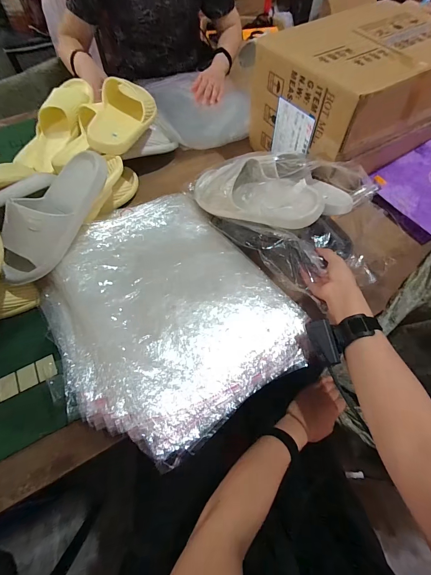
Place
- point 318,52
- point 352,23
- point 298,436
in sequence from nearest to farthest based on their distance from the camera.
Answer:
point 298,436
point 318,52
point 352,23

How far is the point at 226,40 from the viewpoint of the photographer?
0.95 metres

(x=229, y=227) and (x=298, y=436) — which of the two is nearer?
(x=298, y=436)

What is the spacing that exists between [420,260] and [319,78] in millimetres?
398

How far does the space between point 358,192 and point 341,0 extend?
1.55 metres

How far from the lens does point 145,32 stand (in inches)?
34.12

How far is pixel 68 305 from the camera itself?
459 millimetres

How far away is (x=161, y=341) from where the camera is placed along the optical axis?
42.8cm

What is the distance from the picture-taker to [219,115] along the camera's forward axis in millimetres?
747

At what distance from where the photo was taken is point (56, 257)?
1.530ft

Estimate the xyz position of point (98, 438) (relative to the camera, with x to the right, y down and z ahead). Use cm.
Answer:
(-17.6, 22.7, 41.3)

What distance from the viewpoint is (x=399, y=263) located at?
56.6 cm

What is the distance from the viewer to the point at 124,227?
543 millimetres

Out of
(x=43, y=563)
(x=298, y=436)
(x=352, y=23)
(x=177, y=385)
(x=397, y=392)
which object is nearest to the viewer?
(x=397, y=392)

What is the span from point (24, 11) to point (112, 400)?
86.70 inches

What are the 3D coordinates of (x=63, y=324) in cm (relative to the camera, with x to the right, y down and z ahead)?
(-25.3, 6.1, 46.2)

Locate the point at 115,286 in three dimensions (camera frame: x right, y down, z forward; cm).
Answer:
(-16.8, 0.0, 46.7)

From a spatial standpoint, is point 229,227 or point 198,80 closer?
point 229,227

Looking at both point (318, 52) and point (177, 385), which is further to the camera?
point (318, 52)

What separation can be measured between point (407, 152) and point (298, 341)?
22.48 inches

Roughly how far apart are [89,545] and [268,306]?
90.9 cm

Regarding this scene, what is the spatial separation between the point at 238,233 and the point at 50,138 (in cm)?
50.4

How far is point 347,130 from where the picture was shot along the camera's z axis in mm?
505
